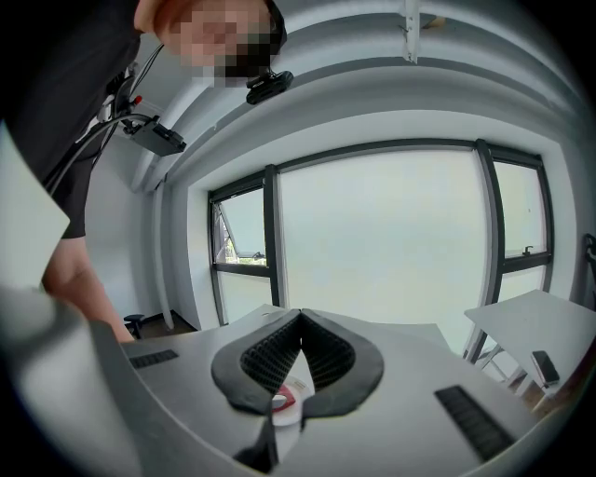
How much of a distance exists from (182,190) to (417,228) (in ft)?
7.095

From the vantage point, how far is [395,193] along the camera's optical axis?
29.96 inches

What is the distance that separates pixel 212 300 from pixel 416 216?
6.630ft

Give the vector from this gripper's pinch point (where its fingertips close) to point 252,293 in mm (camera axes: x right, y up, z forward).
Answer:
(-448, -469, 1153)

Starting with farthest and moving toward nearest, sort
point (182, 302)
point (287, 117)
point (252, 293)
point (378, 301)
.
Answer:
point (182, 302) → point (252, 293) → point (378, 301) → point (287, 117)

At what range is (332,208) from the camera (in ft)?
3.053

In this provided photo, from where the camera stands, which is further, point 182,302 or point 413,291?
point 182,302

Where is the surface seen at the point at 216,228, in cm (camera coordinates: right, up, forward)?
(-95.1, 10.9, 146.0)

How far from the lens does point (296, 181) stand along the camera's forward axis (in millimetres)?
1032

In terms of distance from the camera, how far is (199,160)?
1.095 meters

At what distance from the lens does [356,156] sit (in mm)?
847

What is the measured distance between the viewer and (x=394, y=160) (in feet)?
2.442

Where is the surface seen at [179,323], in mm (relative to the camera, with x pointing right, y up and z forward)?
(-1721, -1213, 1449)

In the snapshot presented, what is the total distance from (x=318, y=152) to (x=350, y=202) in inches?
17.31

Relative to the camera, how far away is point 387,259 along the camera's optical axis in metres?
0.797

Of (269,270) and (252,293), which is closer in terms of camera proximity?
(269,270)

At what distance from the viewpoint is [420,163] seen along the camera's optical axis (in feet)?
2.209

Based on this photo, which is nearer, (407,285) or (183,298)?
(407,285)

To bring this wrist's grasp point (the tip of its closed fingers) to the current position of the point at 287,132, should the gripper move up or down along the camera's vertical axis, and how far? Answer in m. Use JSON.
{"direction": "up", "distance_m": 0.655}

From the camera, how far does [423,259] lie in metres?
0.703

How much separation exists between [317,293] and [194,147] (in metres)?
1.635

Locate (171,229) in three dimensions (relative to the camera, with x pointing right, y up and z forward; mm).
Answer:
(-1623, 110, 1415)

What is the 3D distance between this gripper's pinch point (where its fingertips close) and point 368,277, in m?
0.891

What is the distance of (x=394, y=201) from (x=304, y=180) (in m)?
0.632

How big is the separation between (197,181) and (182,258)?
0.849 metres

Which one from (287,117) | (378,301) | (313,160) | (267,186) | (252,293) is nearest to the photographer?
(287,117)

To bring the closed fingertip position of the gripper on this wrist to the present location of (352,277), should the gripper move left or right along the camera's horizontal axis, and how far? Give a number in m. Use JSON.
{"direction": "right", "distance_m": 0.353}
